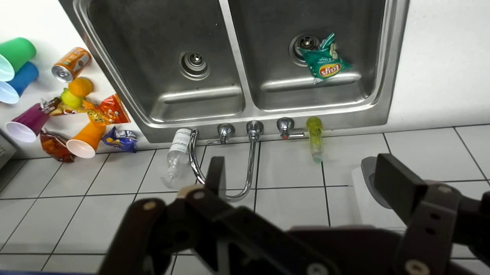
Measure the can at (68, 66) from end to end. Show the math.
Physical span ≈ 11.2 cm
Endpoints: (57, 77), (87, 51)
Span in the image = √((87 − 57)² + (77 − 51)²) = 40 px
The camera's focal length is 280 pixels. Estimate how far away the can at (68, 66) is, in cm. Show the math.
Distance from the camera = focal length × physical span ÷ span in the image = 280 × 11.2 ÷ 40 = 78.4 cm
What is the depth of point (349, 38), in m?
0.827
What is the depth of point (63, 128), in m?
1.033
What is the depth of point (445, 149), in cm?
82.1
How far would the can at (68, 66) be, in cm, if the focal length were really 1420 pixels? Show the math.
Distance from the camera = focal length × physical span ÷ span in the image = 1420 × 11.2 ÷ 40 = 397.6 cm
